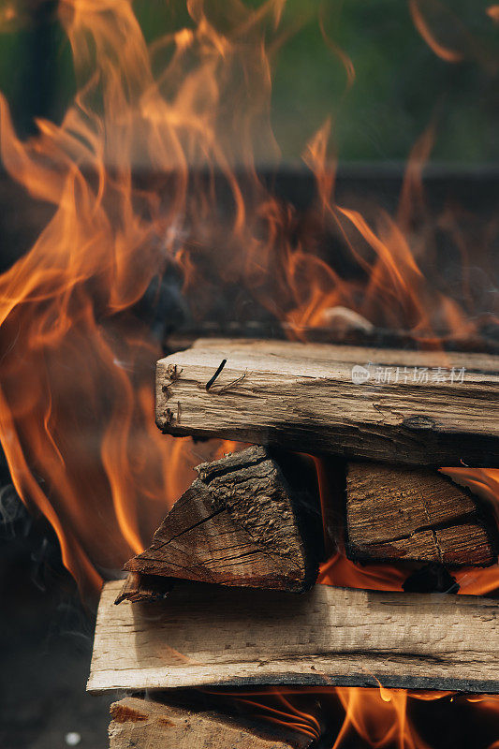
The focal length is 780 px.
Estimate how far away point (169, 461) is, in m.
0.56
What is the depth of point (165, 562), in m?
0.41
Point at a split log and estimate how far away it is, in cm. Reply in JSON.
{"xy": [242, 525], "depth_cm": 40.2}
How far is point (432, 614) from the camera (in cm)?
40.8
